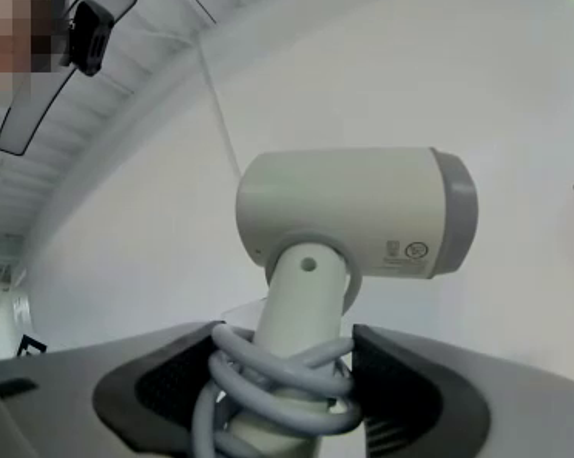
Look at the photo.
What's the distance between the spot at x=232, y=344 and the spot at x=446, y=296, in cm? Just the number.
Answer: 67.5
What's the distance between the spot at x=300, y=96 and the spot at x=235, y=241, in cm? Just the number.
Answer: 59.0
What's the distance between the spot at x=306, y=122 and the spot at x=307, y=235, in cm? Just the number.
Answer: 76.0
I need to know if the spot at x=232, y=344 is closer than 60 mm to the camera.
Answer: No.
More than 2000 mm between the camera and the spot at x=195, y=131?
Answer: No.
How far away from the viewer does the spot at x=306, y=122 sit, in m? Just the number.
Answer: 0.771
